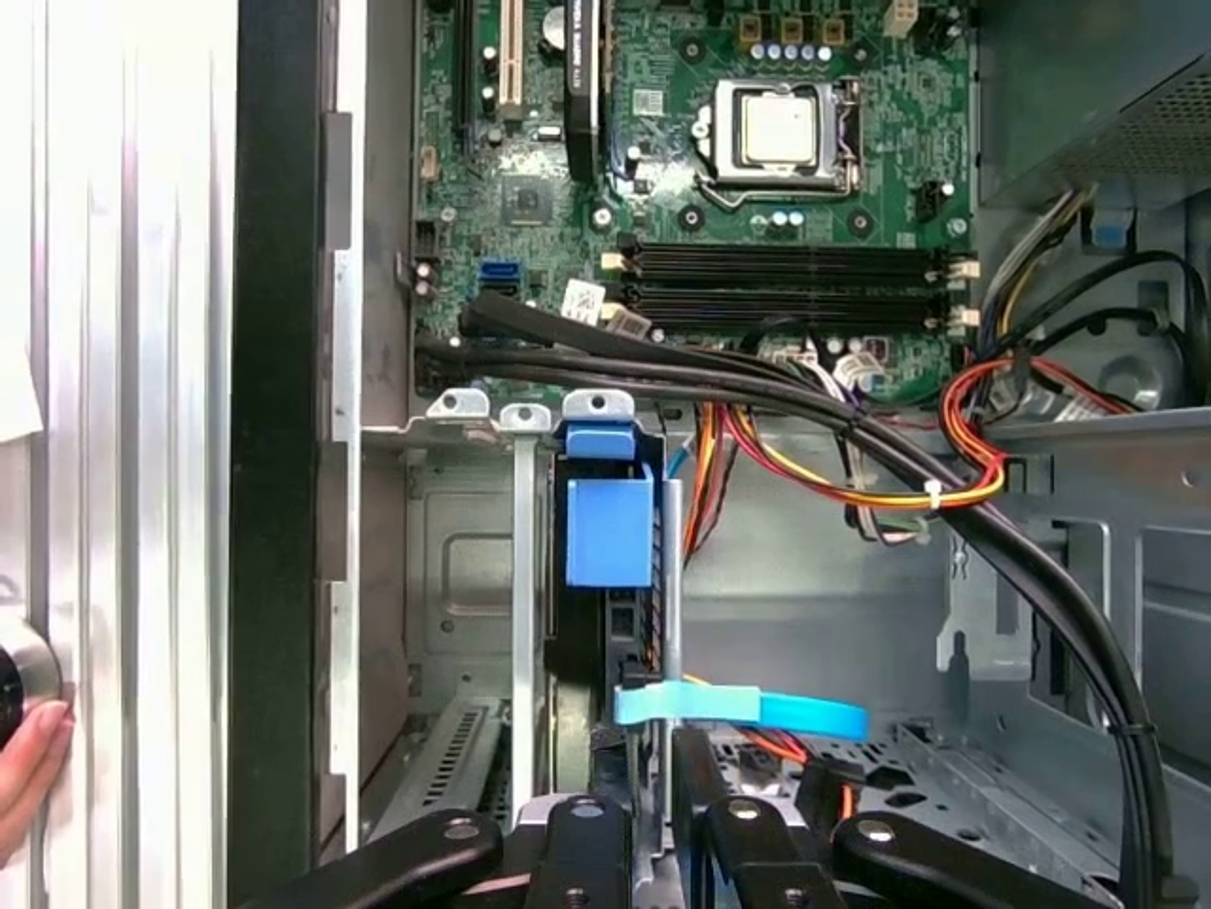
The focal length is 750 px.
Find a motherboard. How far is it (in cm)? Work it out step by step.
Position in the image: (704, 171)
Edges: (419, 189), (971, 201)
Size in the image = sqrt((971 - 419)^2 + (201 - 189)^2) = 552 px
Real size ≈ 24.5 cm
Distance = focal length * real size / size in the image = 750 * 24.5 / 552 = 33.3 cm
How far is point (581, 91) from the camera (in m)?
0.257
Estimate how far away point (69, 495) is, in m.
0.333
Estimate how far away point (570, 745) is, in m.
0.187
